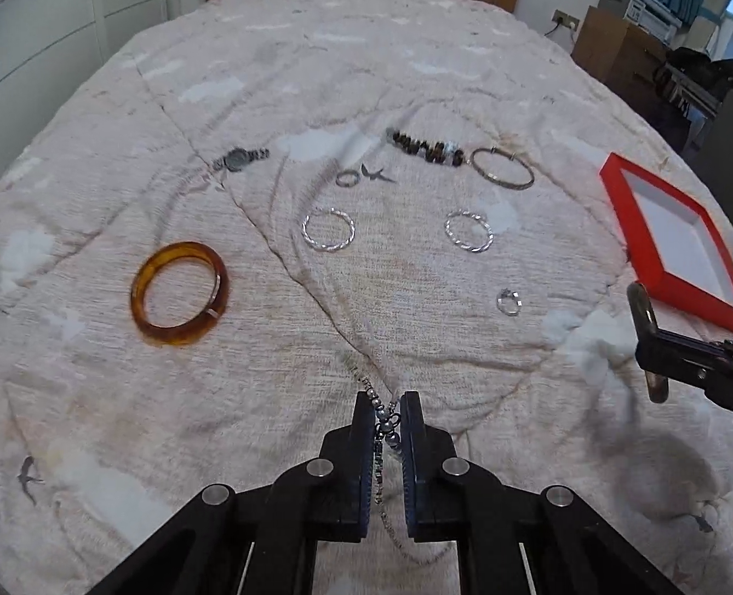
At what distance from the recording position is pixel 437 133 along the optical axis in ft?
1.092

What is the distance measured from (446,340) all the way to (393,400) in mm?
50

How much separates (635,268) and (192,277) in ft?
1.273

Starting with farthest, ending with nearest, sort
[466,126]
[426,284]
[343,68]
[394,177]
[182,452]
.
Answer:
1. [343,68]
2. [466,126]
3. [394,177]
4. [426,284]
5. [182,452]

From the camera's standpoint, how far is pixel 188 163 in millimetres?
278

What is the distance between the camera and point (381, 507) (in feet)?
0.495

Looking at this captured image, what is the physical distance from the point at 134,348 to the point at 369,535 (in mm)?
187

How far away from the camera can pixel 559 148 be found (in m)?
0.360

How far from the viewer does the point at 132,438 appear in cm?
15.5

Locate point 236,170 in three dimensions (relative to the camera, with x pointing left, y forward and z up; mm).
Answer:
(118, 274, 115)

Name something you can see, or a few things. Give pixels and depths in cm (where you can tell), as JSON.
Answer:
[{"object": "bed", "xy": [434, 79], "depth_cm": 44.1}, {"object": "glossy amber bangle", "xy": [181, 294]}, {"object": "red tray", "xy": [675, 241]}]

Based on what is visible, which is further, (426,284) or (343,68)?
(343,68)

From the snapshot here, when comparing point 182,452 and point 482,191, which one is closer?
point 182,452

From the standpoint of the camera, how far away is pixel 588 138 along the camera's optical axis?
1.302ft

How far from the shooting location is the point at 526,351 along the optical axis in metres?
0.200

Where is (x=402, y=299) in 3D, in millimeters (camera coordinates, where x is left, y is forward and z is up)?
(-23, 216, -1)

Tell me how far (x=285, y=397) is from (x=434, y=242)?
15.0 cm

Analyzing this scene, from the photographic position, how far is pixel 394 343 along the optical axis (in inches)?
7.85
